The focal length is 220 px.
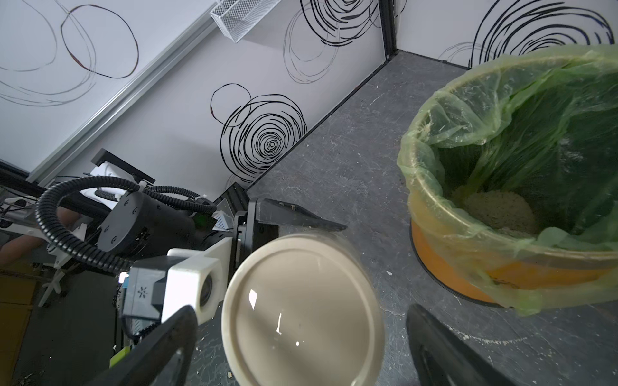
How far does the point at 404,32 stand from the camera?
72.8 cm

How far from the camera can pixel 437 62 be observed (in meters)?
0.65

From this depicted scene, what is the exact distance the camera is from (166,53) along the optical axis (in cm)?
48.1

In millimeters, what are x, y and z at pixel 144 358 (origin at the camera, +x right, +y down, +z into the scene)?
(-47, 47, 64)

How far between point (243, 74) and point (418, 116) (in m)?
0.51

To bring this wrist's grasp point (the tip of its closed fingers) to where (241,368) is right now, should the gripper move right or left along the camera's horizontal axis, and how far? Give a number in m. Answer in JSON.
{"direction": "left", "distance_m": 0.030}

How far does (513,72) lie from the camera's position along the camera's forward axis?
250mm

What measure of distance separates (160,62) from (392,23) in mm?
717

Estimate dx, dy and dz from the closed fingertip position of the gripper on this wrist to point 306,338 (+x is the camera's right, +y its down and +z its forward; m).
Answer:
(0.001, 0.014, 0.006)

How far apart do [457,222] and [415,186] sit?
51 millimetres

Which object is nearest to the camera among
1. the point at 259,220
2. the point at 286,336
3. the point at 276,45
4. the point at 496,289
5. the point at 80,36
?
the point at 286,336

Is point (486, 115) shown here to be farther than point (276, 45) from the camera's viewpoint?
No

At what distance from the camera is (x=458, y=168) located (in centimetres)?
38.7

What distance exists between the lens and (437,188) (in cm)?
22.9

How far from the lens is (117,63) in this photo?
18.28 inches

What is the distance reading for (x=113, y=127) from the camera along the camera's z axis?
522 millimetres

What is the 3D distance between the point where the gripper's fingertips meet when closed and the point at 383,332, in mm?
37

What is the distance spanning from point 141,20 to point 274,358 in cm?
62.2

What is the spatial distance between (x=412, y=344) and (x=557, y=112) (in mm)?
356

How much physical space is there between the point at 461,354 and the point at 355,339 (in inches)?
1.69

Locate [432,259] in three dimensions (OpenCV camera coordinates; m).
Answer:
(0.236, 0.114, 0.393)

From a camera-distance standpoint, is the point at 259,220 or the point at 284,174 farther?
the point at 284,174

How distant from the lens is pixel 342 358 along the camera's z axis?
97 mm

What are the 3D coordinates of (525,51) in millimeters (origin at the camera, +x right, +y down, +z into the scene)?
(519, -306, 502)

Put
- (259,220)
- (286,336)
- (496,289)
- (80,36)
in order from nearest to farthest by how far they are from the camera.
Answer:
(286,336), (259,220), (496,289), (80,36)

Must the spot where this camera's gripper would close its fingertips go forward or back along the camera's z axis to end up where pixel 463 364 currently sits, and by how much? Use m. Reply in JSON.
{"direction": "back", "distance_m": 0.031}

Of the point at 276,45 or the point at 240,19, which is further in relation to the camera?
the point at 276,45
